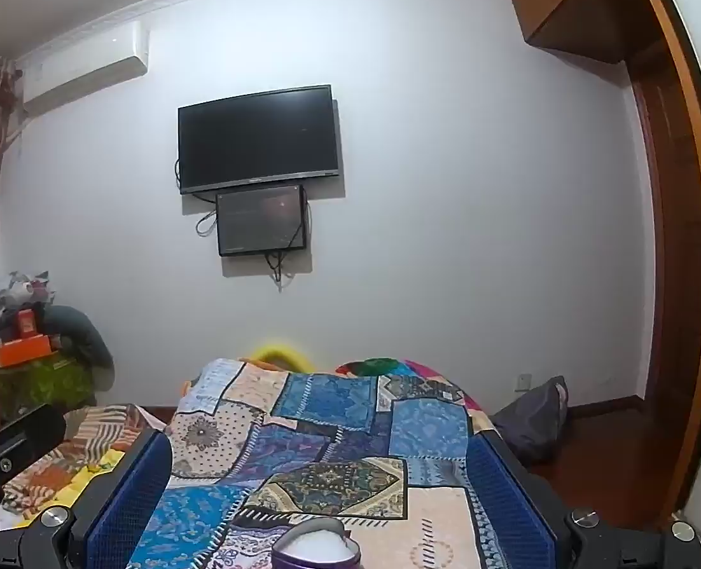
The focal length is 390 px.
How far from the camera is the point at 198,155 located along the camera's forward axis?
5.346 ft

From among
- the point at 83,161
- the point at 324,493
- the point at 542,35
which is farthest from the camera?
the point at 83,161

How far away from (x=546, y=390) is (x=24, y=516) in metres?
1.970

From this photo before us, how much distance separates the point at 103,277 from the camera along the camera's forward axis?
173.0cm

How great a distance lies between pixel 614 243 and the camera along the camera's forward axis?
5.805 feet

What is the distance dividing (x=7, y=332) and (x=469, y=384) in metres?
2.208

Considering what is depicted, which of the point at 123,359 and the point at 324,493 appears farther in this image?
the point at 123,359

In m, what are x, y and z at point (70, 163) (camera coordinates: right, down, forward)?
(-1.494, -0.722, 1.684)

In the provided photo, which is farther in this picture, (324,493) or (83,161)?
(83,161)

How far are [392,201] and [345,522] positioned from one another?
4.804 feet

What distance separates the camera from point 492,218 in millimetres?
1748

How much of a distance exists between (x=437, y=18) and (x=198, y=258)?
172.7 centimetres

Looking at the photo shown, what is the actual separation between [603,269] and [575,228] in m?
0.277

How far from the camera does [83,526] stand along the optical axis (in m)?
0.056

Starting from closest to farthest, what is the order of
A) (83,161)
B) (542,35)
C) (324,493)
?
(324,493), (542,35), (83,161)

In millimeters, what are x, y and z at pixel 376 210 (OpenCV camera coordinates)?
(120, -330, 1736)

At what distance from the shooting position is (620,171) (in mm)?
1738

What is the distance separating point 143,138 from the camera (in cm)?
169.0

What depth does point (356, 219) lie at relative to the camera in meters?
1.738

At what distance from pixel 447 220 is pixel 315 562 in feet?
5.245

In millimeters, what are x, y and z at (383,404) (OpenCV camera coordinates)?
(89, 306, 980)

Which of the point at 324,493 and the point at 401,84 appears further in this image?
the point at 401,84

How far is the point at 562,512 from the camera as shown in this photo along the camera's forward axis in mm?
70
